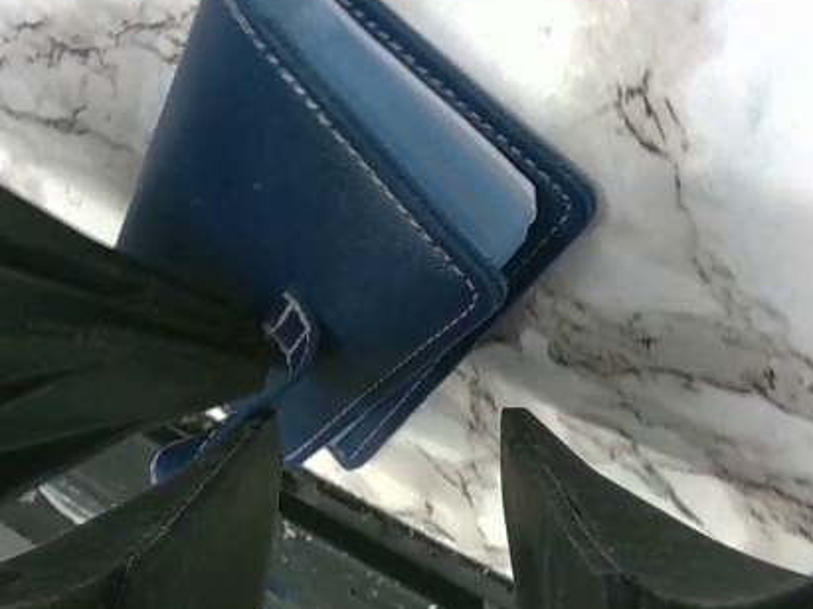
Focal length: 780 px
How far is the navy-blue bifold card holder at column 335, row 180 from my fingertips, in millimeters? 48
